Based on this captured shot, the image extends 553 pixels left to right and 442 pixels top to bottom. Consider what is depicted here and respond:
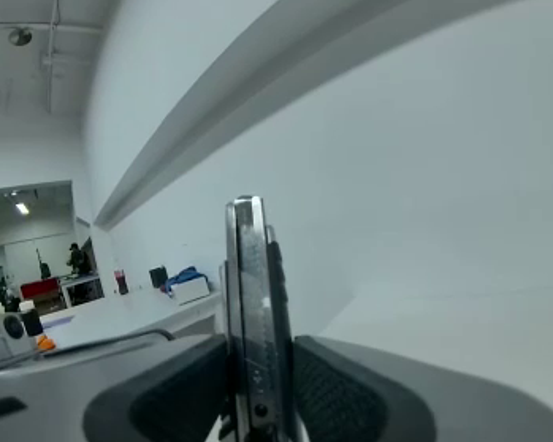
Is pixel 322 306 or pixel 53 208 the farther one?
pixel 53 208

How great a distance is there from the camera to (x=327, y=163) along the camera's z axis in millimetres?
619

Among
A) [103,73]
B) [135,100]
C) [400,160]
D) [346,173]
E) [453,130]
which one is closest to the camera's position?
[453,130]

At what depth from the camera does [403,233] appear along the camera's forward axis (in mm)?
523

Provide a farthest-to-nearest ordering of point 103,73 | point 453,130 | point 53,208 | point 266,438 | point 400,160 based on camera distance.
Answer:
point 53,208
point 103,73
point 400,160
point 453,130
point 266,438

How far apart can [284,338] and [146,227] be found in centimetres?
176.2

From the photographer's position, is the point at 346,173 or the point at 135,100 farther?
the point at 135,100

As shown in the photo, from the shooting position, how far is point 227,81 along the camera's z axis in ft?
2.307

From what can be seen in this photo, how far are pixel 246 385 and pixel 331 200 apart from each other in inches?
22.40

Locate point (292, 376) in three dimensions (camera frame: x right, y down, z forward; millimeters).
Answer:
(8, 73, 102)

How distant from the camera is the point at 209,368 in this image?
8.9 cm

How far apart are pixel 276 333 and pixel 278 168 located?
0.658m

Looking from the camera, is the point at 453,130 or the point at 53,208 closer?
the point at 453,130

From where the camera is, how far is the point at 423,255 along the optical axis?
49.9cm

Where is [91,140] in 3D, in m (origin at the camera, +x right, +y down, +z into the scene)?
(-1.984, -0.875, 2.073)

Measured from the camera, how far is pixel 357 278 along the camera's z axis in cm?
61.6

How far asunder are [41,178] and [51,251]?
2.831 meters

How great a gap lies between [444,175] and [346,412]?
0.519 metres

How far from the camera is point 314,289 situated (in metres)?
0.713

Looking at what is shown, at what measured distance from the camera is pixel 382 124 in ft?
1.665

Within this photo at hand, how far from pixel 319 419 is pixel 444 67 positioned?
60.4cm

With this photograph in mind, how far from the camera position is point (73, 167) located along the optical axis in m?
2.617

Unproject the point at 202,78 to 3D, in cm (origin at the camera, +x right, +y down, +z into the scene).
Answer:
(-22.3, -43.9, 64.6)
